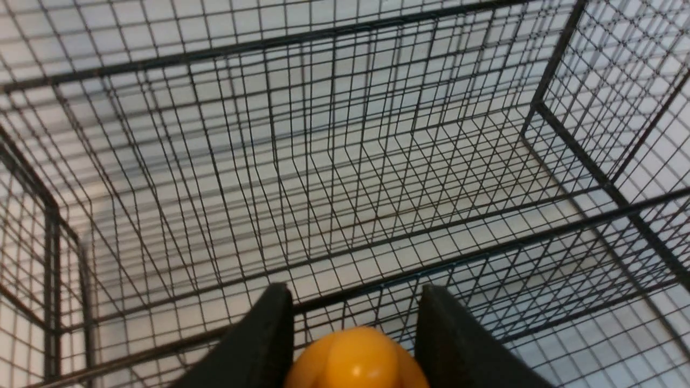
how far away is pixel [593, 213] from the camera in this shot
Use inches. Approximately 14.8 in.
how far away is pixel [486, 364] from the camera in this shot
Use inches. Approximately 3.2 in.
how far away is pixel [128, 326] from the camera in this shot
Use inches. Approximately 11.5 in.
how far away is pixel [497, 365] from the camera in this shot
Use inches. Approximately 3.1 in.
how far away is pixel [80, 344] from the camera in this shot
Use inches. Approximately 11.2 in.
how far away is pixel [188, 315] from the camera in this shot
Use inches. Approximately 11.7 in.
